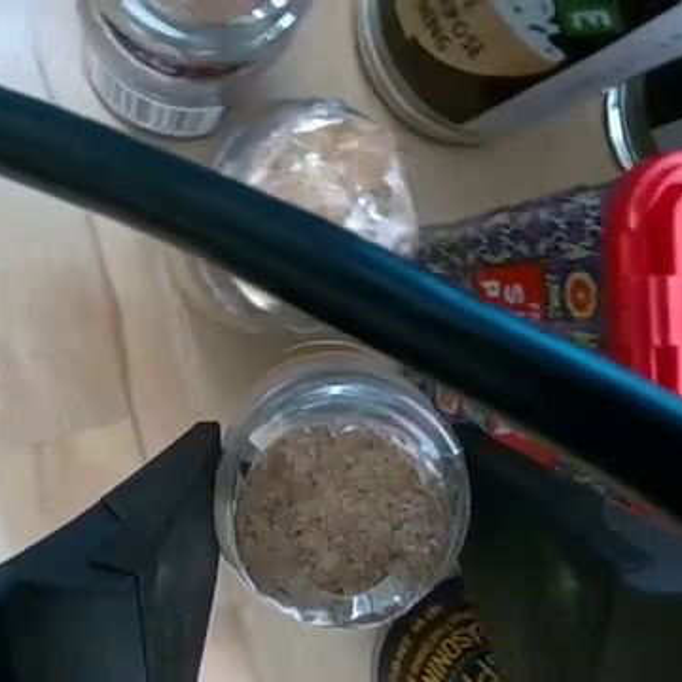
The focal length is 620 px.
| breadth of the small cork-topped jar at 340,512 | 3.7 cm |
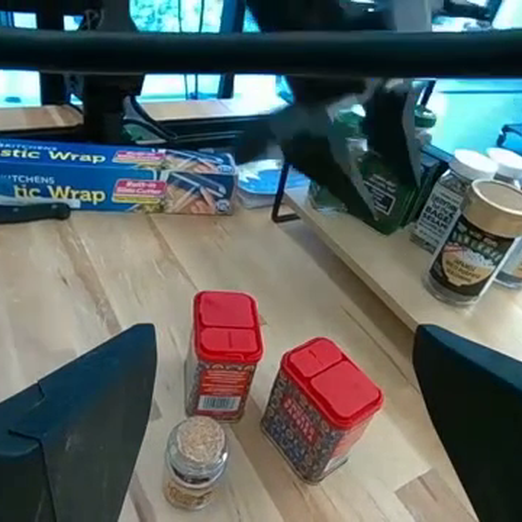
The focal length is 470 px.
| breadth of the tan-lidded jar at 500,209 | 5.4 cm |
